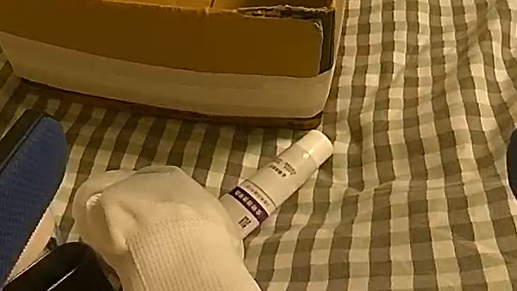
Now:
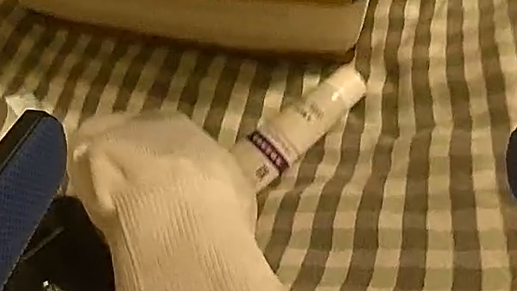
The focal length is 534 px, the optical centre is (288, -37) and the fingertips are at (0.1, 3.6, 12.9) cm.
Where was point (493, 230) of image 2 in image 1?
[447, 257]
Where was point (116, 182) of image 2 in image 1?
[128, 225]
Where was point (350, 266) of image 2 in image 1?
out of view
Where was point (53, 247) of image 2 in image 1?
[65, 287]
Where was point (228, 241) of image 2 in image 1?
[225, 268]
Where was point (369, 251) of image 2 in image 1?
[342, 280]
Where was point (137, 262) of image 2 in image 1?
[148, 288]
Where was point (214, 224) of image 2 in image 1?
[212, 255]
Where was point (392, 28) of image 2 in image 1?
[354, 96]
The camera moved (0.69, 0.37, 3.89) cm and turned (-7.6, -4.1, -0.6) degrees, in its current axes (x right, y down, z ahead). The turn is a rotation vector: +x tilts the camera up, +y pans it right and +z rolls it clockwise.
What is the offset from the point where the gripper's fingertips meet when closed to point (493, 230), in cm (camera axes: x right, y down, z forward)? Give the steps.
In image 1: (447, 257)
Lens distortion: too large to triangulate
Depth ≈ 15.5 cm
Right of the camera ≈ 7.0 cm
Down from the camera ≈ 9.0 cm
Offset = (right, down, depth) - fingertips = (7.0, 9.0, 15.5) - (0.1, 3.6, 12.9) = (6.9, 5.4, 2.6) cm
Between the fingers? no
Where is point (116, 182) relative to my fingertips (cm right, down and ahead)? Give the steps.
In image 1: (128, 225)
Lens distortion: too large to triangulate
Depth ≈ 15.3 cm
Right of the camera ≈ -5.4 cm
Down from the camera ≈ 6.9 cm
Offset = (right, down, depth) - fingertips = (-5.4, 6.9, 15.3) - (0.1, 3.6, 12.9) = (-5.5, 3.3, 2.4) cm
Between the fingers? no
